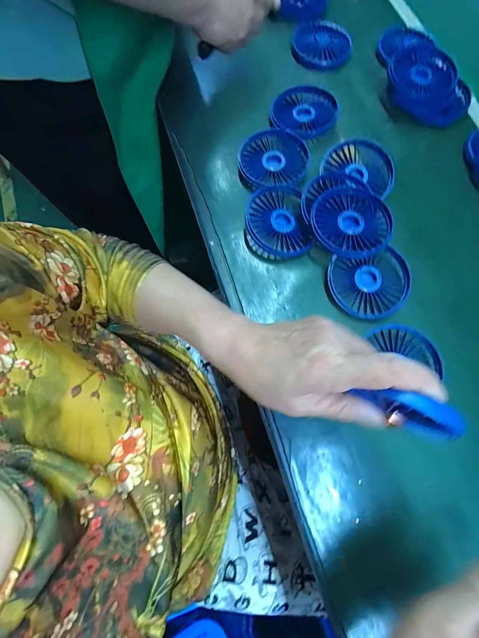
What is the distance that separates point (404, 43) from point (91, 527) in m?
0.665

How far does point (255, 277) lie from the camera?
33.6 cm

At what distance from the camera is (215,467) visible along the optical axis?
337 mm

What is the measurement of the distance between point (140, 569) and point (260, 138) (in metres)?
0.457

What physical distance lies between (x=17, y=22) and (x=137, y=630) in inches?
19.68

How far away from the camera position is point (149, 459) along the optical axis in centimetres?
24.0

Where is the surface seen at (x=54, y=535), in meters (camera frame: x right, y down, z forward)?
(-0.105, 0.124, 0.168)

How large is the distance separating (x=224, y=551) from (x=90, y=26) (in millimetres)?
626

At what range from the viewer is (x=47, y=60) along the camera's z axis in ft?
1.019

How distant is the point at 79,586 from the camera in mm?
183

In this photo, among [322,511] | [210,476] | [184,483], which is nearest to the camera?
[322,511]

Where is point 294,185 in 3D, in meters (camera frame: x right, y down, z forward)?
(0.067, -0.163, 0.361)

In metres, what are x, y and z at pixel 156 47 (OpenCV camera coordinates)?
(-0.108, -0.351, 0.382)

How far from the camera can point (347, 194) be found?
337 millimetres

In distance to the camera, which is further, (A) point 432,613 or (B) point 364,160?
(B) point 364,160

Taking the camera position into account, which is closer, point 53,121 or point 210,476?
point 210,476

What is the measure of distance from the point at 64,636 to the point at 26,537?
0.072m

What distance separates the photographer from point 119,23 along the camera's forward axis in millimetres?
331

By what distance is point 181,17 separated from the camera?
322 millimetres

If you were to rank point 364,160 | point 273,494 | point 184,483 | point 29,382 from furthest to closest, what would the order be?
point 273,494, point 364,160, point 184,483, point 29,382

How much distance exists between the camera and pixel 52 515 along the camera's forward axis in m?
0.168

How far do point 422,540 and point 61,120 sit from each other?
0.634 m

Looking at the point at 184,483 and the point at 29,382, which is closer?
the point at 29,382
